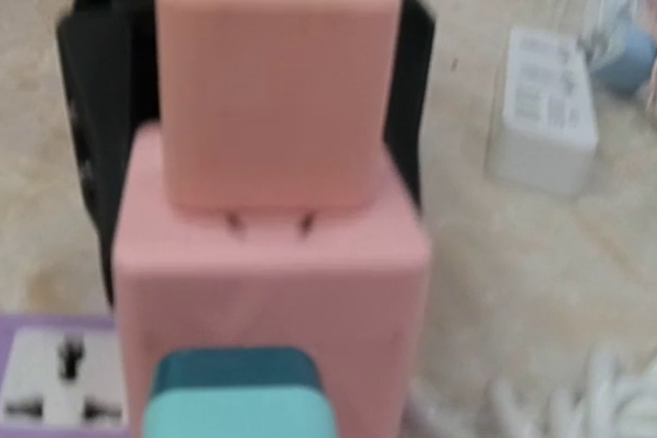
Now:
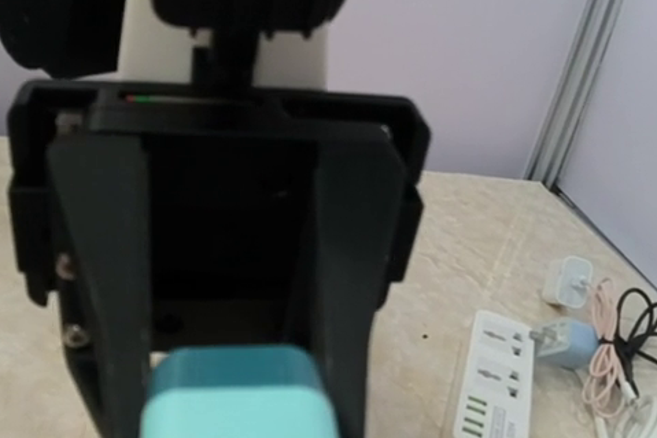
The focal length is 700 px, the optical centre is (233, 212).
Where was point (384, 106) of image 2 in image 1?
moved
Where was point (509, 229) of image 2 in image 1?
out of view
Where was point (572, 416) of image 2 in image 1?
[640, 133]
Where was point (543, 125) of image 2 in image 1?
out of view
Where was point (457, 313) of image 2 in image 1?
[488, 48]
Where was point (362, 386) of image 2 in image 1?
moved
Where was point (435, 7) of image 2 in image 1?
out of view
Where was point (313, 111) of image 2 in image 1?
moved
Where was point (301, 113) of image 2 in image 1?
moved
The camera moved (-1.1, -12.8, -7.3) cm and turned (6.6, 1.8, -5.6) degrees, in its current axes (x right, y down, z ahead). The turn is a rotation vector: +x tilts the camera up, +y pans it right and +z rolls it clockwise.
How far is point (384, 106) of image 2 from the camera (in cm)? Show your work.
Match in image 1: it moved, so can't triangulate
Depth by eye ~ 16.7 cm
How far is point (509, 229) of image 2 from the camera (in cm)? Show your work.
Match in image 1: out of view, so can't triangulate
Depth by eye ~ 72.6 cm
